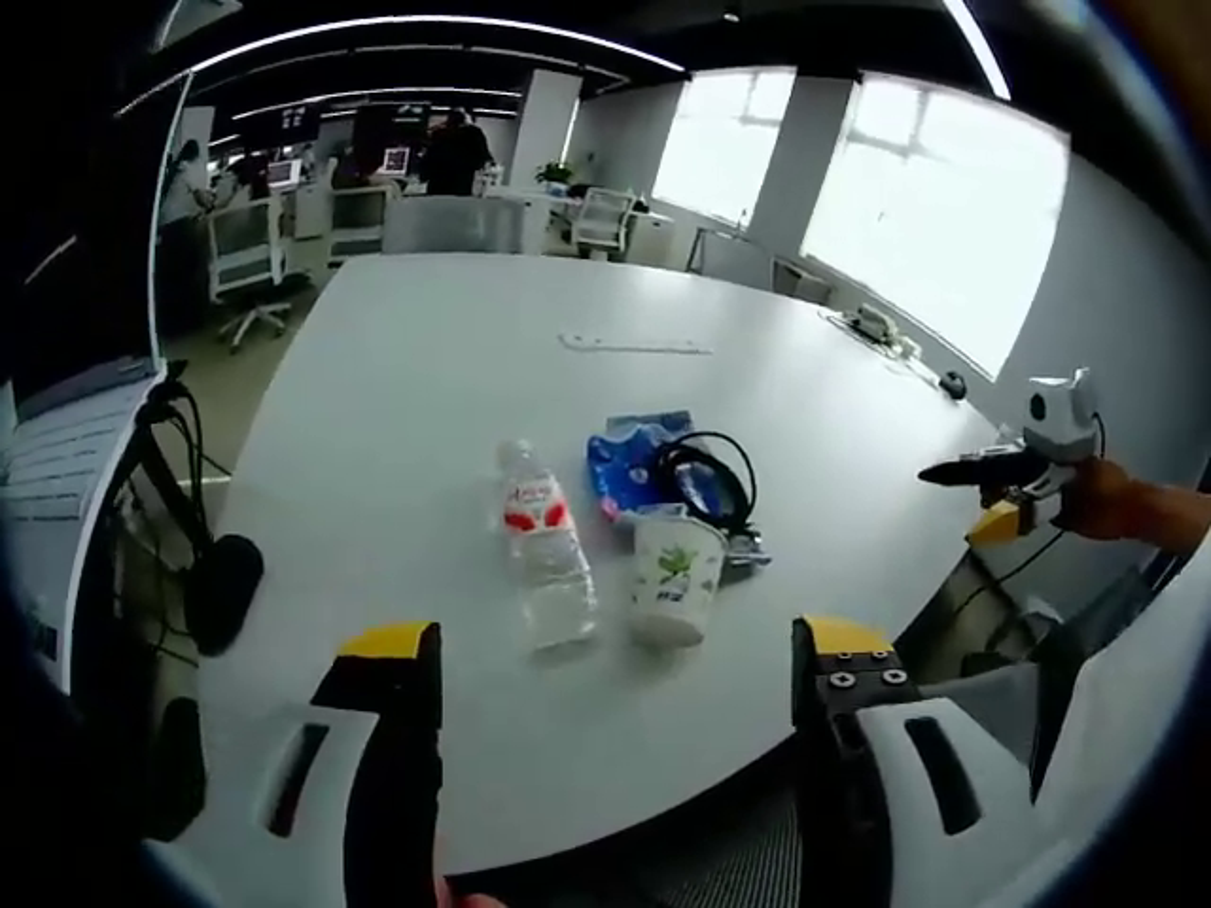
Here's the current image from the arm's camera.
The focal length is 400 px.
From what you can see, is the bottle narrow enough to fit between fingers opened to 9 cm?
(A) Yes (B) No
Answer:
A
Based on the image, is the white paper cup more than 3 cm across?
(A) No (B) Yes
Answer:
B
